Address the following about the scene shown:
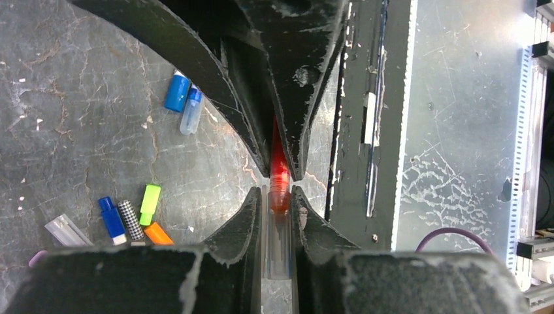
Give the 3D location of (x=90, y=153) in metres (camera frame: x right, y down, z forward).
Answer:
(-0.159, -0.004, 0.233)

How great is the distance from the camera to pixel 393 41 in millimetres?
399

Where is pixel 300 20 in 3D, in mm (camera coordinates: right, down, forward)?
(4, -30, 61)

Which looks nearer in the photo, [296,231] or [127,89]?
[296,231]

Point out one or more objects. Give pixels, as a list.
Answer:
- clear pen cap [279,245]

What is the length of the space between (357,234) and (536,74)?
0.59 meters

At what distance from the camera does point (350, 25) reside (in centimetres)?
36.3

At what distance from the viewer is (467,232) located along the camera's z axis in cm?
33.3

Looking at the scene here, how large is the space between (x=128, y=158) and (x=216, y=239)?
203 millimetres

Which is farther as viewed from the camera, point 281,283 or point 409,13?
point 409,13

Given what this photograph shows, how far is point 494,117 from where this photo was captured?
0.53 metres

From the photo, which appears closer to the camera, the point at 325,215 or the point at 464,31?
the point at 325,215

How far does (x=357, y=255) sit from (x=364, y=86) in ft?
1.23

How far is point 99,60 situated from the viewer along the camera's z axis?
23.5 centimetres

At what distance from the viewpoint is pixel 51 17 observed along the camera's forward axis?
0.22 metres

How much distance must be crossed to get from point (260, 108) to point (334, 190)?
0.26 metres

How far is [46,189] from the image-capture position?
22.0cm

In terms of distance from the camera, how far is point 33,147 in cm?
21.6
